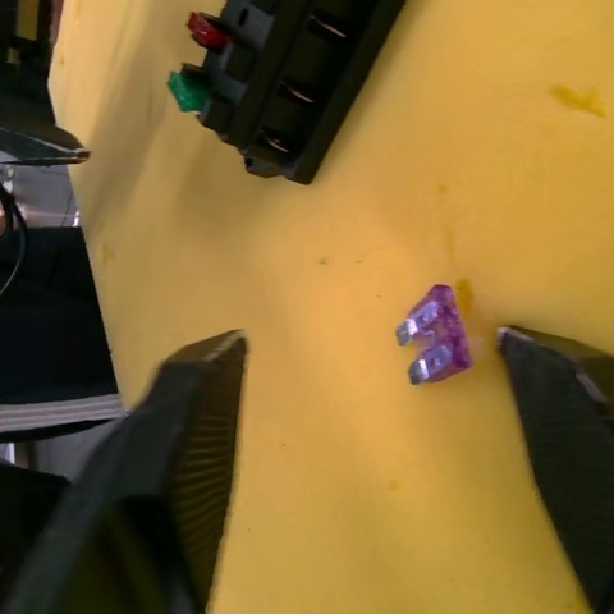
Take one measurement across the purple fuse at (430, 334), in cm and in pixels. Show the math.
Physical size ≈ 1.7 cm
Edge pixels: (421, 301), (444, 379)
Size in pixels = √((444 − 421)² + (379 − 301)²) = 81 px
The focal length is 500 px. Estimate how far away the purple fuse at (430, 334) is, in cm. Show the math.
Distance = focal length × physical size / size in pixels = 500 × 1.7 / 81 = 10.5 cm
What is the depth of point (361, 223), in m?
0.132
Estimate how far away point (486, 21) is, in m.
0.107
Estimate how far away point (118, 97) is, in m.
0.313
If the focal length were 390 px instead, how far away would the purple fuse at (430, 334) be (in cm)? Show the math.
Distance = focal length × physical size / size in pixels = 390 × 1.7 / 81 = 8.2 cm
